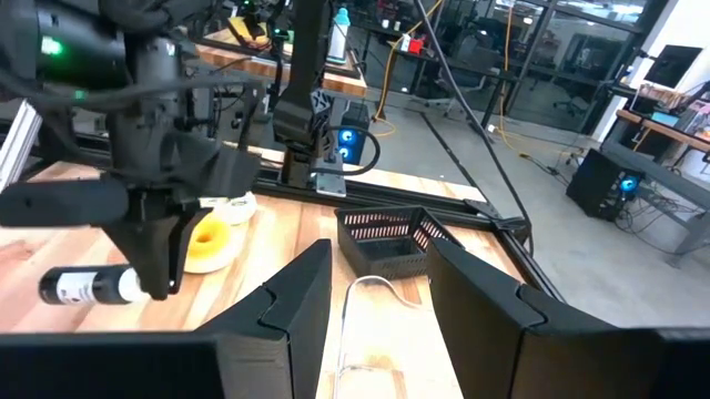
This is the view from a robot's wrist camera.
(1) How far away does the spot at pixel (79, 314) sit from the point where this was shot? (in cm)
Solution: ~33.2 centimeters
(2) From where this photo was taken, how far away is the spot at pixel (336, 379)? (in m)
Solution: ~0.336 meters
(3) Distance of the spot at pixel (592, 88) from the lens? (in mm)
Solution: ~4876 millimeters
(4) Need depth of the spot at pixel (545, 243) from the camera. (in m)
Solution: ~2.442 meters
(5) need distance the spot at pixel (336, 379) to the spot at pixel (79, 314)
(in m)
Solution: ~0.247 meters
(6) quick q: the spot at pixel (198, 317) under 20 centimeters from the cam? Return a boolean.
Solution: False
